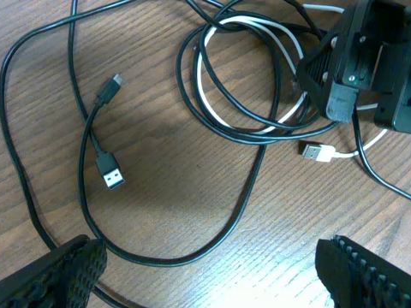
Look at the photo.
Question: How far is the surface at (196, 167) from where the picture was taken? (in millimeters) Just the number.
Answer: 235

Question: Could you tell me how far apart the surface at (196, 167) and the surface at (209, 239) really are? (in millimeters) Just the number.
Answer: 59

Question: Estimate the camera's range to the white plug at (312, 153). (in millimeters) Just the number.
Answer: 240

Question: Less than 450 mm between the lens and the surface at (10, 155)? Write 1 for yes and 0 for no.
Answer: 1

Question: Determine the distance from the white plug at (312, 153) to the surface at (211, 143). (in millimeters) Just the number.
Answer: 89

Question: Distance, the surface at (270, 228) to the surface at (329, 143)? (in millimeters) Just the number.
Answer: 92

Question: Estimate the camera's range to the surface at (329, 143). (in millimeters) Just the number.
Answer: 245

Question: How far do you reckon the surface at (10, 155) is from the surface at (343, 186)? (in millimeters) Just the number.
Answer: 280

